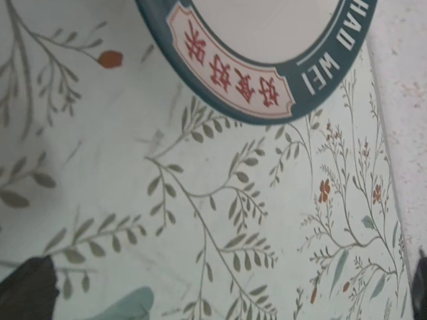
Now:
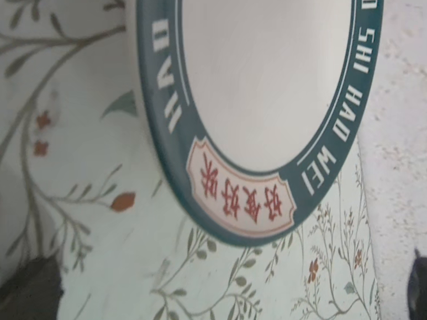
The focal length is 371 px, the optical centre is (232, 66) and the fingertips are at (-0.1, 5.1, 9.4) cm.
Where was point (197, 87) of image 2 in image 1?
out of view
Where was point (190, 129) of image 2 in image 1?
out of view
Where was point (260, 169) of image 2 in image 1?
[255, 59]
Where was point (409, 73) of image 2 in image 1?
out of view
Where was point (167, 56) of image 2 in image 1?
out of view
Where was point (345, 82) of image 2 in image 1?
out of view
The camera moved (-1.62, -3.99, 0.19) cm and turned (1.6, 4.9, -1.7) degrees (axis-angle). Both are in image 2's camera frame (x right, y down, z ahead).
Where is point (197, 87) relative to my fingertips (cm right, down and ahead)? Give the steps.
Match in image 1: out of view, so can't triangulate
Depth by eye ≈ 13.0 cm
Right of the camera = (x - centre x) × depth / focal length = (197 - 232) × 13.0 / 371 = -1.2 cm
Down from the camera = (y - centre y) × depth / focal length = (87 - 66) × 13.0 / 371 = 0.7 cm
Offset = (right, down, depth) - fingertips = (-1.2, 0.7, 13.0) - (-0.1, 5.1, 9.4) = (-1.1, -4.4, 3.6) cm
Between the fingers? no
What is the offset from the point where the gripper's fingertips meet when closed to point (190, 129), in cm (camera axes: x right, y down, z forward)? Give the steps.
Match in image 1: out of view, so can't triangulate
Depth by eye ≈ 12.1 cm
Right of the camera ≈ -1.4 cm
Down from the camera ≈ 1.9 cm
Offset = (right, down, depth) - fingertips = (-1.4, 1.9, 12.1) - (-0.1, 5.1, 9.4) = (-1.3, -3.2, 2.7) cm
Between the fingers? no
